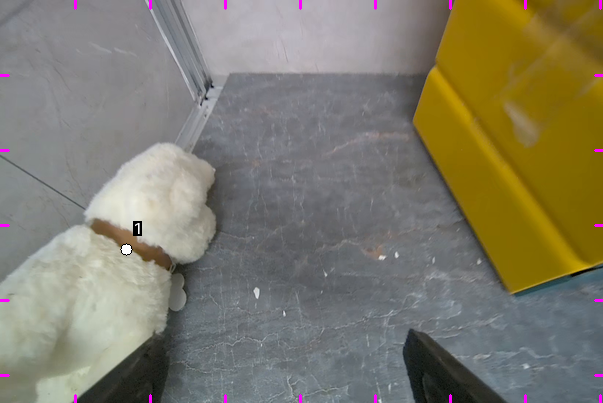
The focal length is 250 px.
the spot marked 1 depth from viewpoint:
20 cm.
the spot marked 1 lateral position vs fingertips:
Left: 13 cm.
